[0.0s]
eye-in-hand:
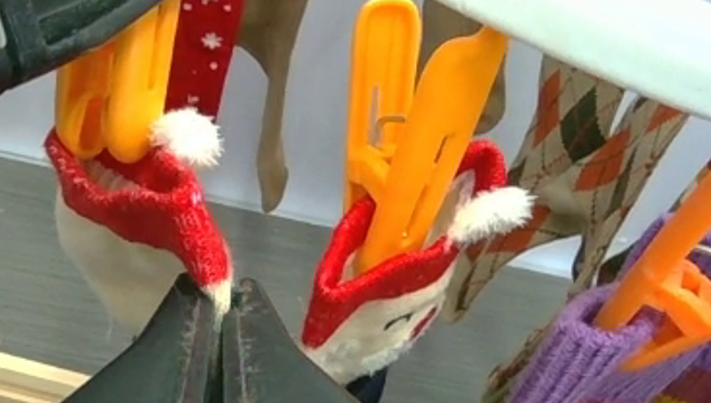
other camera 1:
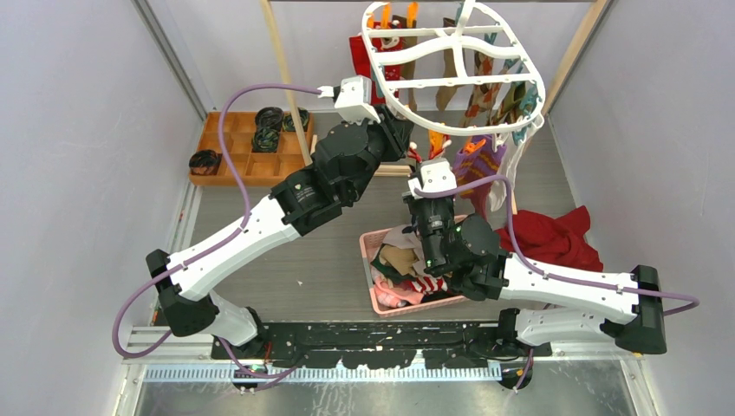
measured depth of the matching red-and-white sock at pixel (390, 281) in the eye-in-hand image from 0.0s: 18 centimeters.
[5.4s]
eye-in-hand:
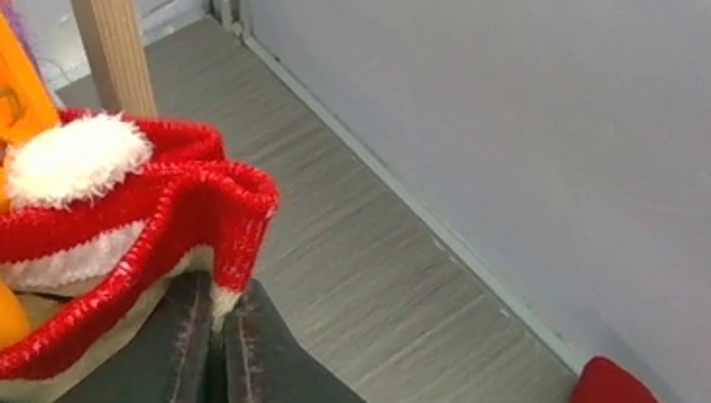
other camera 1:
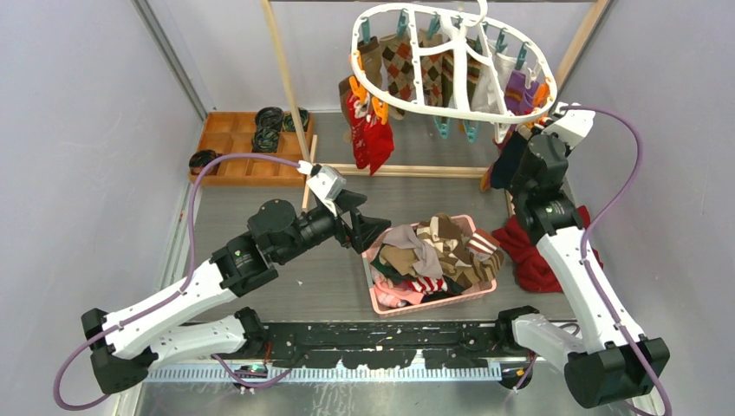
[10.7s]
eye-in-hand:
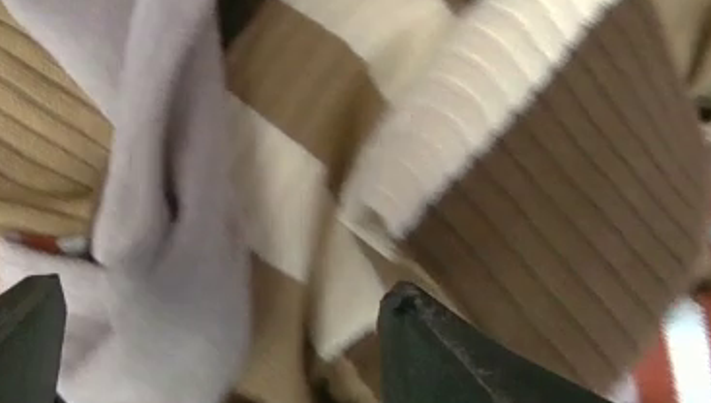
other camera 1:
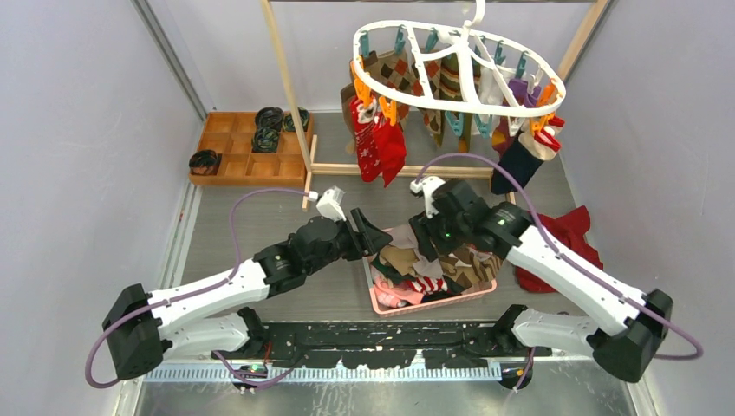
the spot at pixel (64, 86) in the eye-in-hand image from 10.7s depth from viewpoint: 18 centimeters.
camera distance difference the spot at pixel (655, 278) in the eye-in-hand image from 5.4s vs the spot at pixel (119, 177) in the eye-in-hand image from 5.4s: 33 centimeters.
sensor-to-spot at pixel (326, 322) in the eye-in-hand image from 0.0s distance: 19 centimeters.
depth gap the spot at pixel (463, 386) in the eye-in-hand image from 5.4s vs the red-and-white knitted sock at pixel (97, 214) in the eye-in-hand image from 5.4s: 37 centimeters.
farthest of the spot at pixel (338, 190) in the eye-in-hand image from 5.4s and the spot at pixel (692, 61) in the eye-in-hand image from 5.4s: The spot at pixel (338, 190) in the eye-in-hand image from 5.4s.
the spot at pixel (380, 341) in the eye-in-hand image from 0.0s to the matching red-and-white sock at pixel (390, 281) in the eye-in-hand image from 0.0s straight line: 2 centimeters.
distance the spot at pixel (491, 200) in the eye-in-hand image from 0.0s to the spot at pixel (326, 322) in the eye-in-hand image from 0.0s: 4 centimeters.
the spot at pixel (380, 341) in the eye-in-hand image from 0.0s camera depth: 20 centimeters.
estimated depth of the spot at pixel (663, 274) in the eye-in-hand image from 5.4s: 45 centimeters.
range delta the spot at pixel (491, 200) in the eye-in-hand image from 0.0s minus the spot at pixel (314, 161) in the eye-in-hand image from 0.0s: -59 centimeters.
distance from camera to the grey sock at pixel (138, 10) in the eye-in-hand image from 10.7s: 15 centimeters.
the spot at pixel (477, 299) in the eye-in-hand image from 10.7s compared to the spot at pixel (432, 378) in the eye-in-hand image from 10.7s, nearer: The spot at pixel (432, 378) in the eye-in-hand image from 10.7s.
